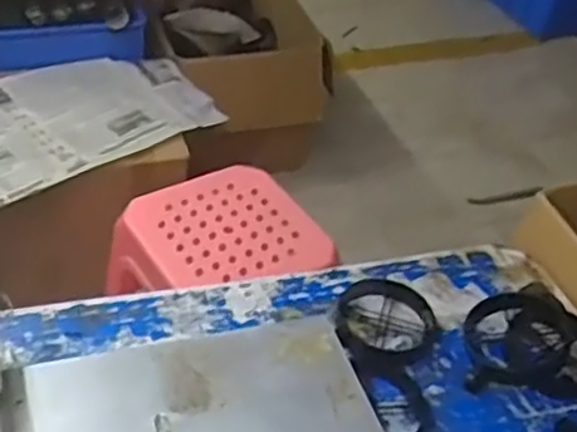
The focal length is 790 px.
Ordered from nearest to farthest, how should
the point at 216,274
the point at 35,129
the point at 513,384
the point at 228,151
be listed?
the point at 513,384
the point at 216,274
the point at 35,129
the point at 228,151

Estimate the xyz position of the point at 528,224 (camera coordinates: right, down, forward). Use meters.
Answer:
(0.293, 0.010, 1.007)

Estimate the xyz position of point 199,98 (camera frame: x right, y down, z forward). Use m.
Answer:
(-0.195, -0.255, 1.703)

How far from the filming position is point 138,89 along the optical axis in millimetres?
1715

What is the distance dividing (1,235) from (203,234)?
57.7cm

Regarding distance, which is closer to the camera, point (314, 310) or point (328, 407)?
point (328, 407)

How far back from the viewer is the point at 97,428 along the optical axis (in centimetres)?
53.1

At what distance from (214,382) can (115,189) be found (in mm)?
1077

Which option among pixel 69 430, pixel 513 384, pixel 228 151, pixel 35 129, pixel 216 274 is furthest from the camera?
pixel 228 151

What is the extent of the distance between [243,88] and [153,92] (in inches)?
16.88

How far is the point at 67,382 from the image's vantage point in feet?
1.800

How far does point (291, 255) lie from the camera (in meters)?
1.289

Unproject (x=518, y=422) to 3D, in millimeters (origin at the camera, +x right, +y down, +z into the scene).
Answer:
(218, 198, 784)

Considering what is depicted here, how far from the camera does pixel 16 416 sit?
1.736 ft

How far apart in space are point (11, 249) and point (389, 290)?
1.056 m

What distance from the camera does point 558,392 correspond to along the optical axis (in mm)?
812

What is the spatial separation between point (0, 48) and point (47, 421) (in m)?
1.358

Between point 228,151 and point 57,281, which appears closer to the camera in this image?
point 57,281

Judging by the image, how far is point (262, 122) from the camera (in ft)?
6.997

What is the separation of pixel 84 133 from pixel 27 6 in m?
0.403

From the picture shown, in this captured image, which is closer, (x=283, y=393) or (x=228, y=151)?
(x=283, y=393)

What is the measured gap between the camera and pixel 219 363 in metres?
0.588

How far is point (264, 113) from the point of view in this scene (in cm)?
212.8
